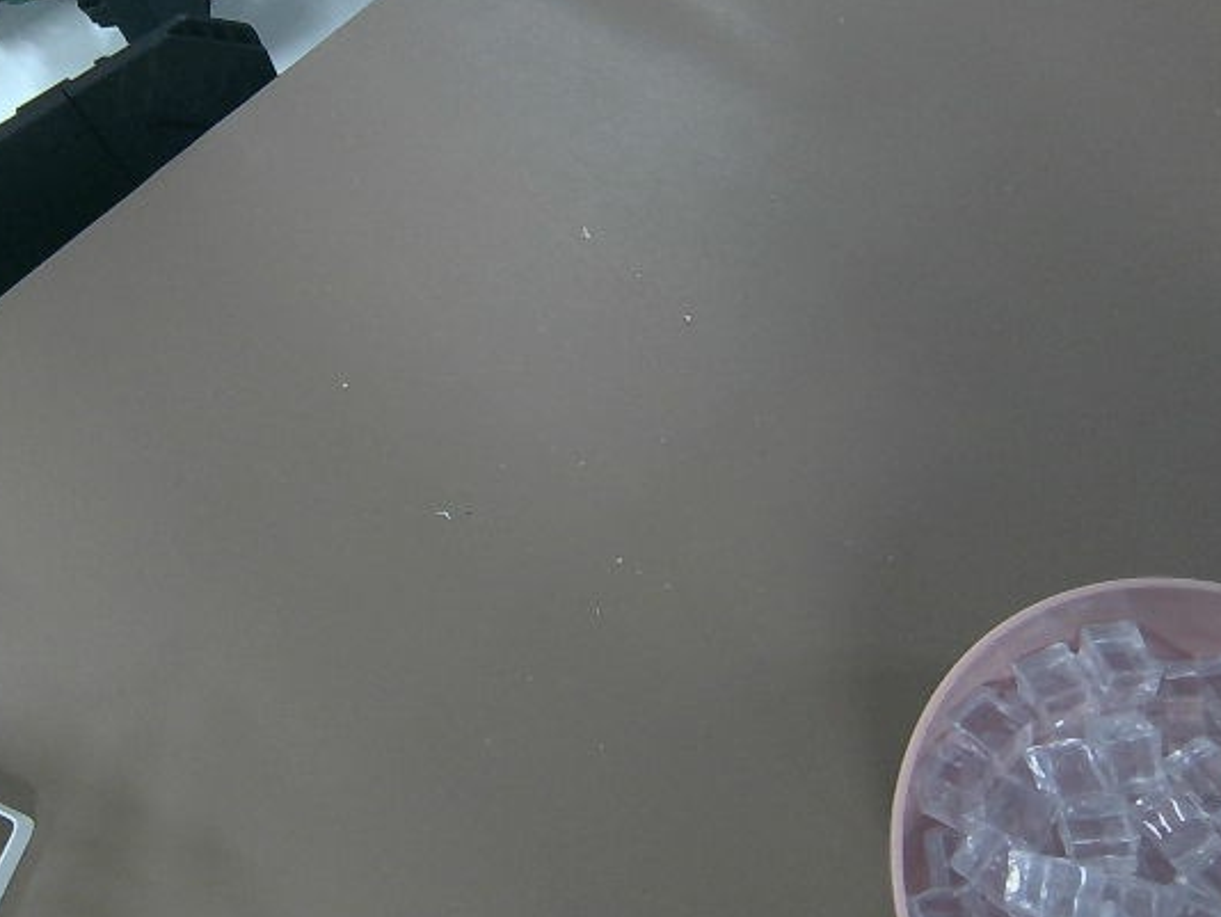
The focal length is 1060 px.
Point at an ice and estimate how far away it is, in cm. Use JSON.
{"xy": [1055, 684], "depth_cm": 39.9}
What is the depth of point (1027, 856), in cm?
37.2
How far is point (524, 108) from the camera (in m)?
0.58
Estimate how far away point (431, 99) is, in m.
0.59
